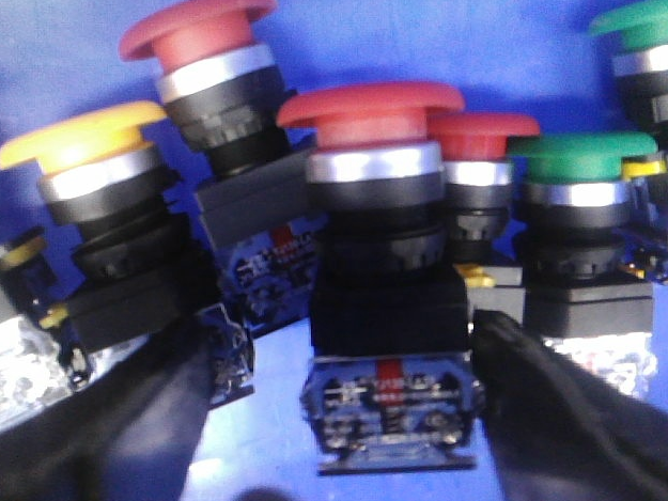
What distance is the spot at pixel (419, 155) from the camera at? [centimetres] 9.7 cm
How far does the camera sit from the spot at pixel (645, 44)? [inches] 5.4 in
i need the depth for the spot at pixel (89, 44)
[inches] 5.2 in
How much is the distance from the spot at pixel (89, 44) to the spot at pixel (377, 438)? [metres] 0.117 m
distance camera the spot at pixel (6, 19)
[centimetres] 12.9 cm
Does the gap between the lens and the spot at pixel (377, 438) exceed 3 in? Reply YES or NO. YES
